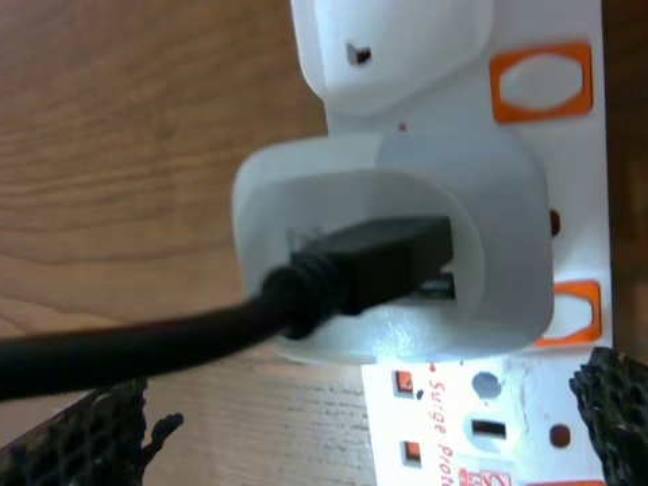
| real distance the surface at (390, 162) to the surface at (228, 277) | 11cm |
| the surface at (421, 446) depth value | 12cm |
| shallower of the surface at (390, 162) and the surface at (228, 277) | the surface at (390, 162) |
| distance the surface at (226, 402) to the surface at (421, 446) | 10cm |
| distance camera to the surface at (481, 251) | 7cm |
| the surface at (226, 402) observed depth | 19cm |
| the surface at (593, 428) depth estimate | 9cm |
